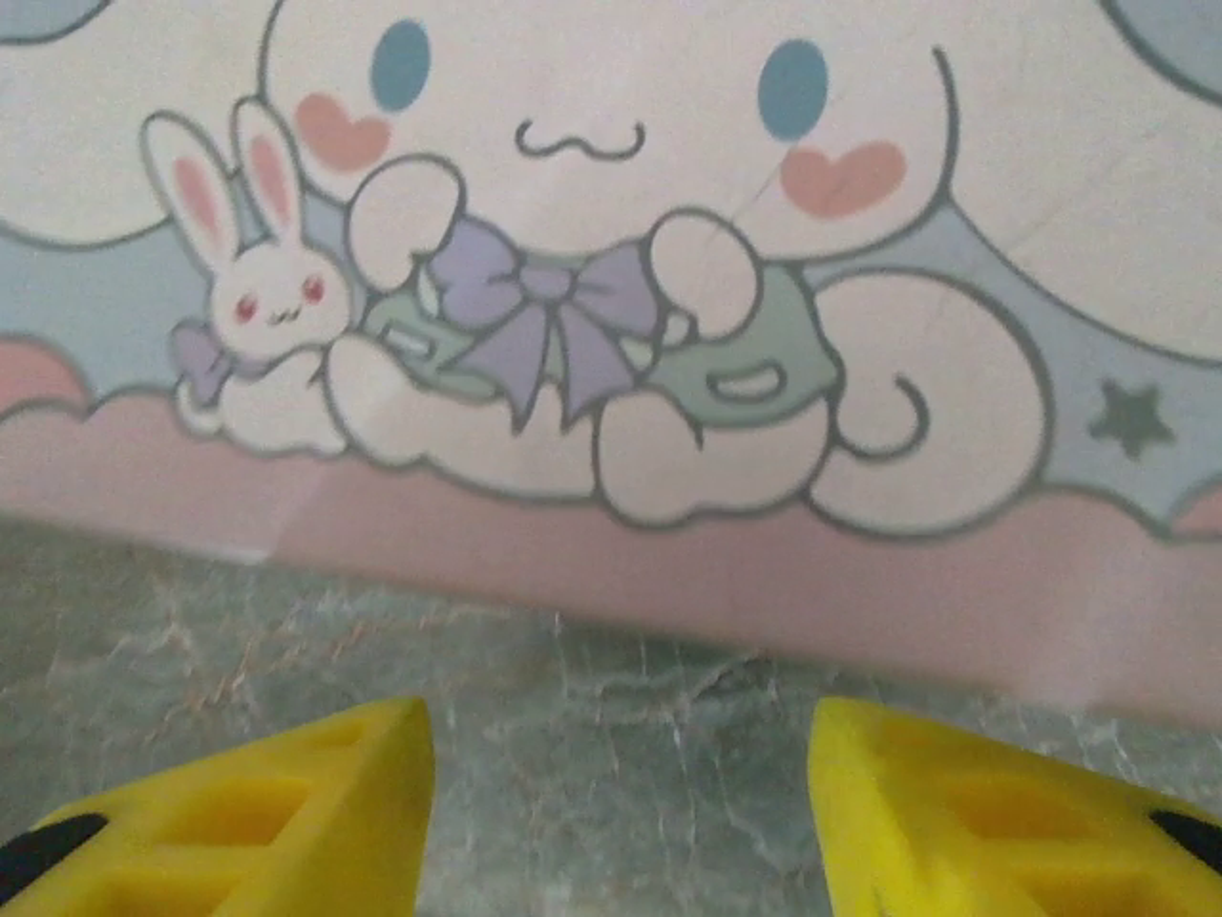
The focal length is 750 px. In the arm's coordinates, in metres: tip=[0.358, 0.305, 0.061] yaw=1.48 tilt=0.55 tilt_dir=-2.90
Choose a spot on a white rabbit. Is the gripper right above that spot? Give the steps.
White rabbit: pixel (277, 295)
Where the gripper would land: (665, 664)
Gap right in the image ≈ -0.024 m
Gap up in the image ≈ 0.047 m
Image right, in the arm's axes = (cos(yaw), sin(yaw)) = (cos(1.48), sin(1.48)) = (0.091, 0.996)
Image up, in the arm's axes = (-sin(yaw), cos(yaw)) = (-0.996, 0.091)
Move = gap right * image right + gap up * image up = -0.024 * (0.091, 0.996) + 0.047 * (-0.996, 0.091) = (-0.049, -0.020) m
Target = tip + move = (0.358, 0.305) + (-0.049, -0.020) = (0.309, 0.285) m
Length of the move = sqrt((-0.049)^2 + (-0.020)^2) = 0.053 m
Lined up (within 0.02 m)? 0.053 >= 0.02, so no
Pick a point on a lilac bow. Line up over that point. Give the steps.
Lilac bow: pixel (503, 297)
Where the gripper would land: (665, 664)
Gap right in the image ≈ -0.003 m
Gap up in the image ≈ 0.046 m
Image right, in the arm's axes = (cos(yaw), sin(yaw)) = (cos(1.48), sin(1.48)) = (0.091, 0.996)
Image up, in the arm's axes = (-sin(yaw), cos(yaw)) = (-0.996, 0.091)
Move = gap right * image right + gap up * image up = -0.003 * (0.091, 0.996) + 0.046 * (-0.996, 0.091) = (-0.046, 0.001) m
Target = tip + move = (0.358, 0.305) + (-0.046, 0.001) = (0.312, 0.306) m
Length of the move = sqrt((-0.046)^2 + 0.001^2) = 0.046 m
Lined up before moving (within 0.02 m)? 0.046 >= 0.02, so no
